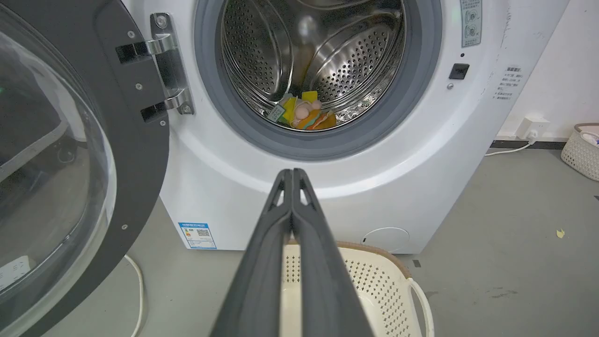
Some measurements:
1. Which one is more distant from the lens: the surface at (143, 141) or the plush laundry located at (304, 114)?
the plush laundry located at (304, 114)
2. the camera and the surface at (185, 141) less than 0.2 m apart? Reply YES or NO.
NO
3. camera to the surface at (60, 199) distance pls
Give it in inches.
10.1 in
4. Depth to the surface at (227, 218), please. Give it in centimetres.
51.1 cm
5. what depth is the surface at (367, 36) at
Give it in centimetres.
63.1 cm
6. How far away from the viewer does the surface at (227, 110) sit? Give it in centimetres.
36.9 cm
